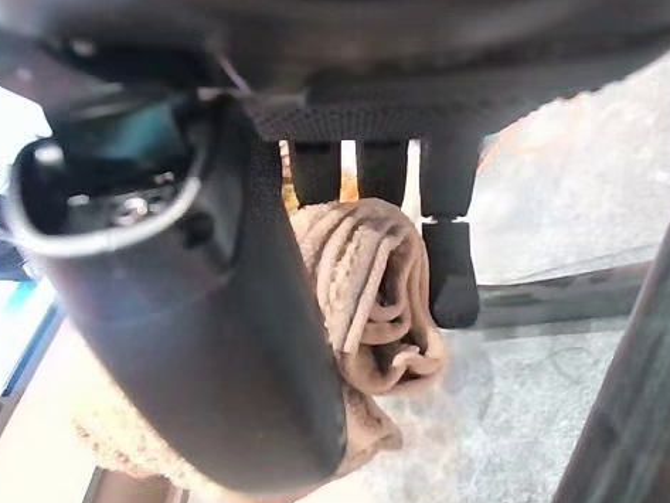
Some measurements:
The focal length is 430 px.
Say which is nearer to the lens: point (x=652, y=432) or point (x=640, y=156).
Point (x=652, y=432)
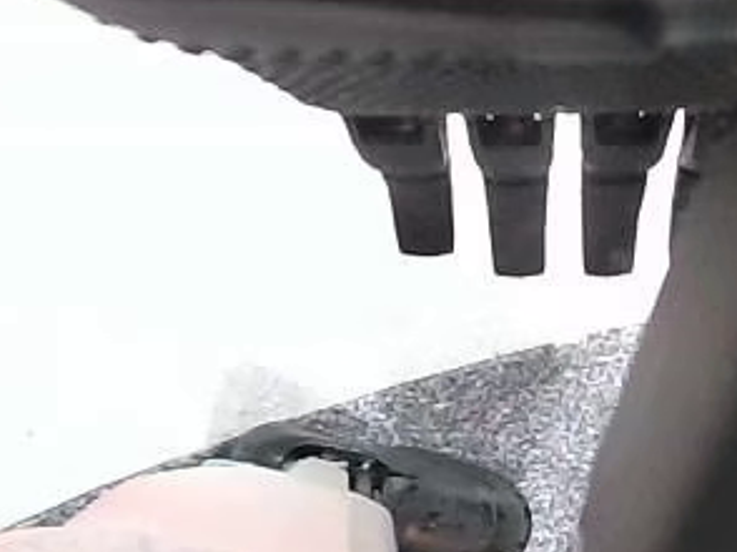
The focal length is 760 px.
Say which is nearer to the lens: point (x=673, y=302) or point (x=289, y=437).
Point (x=673, y=302)
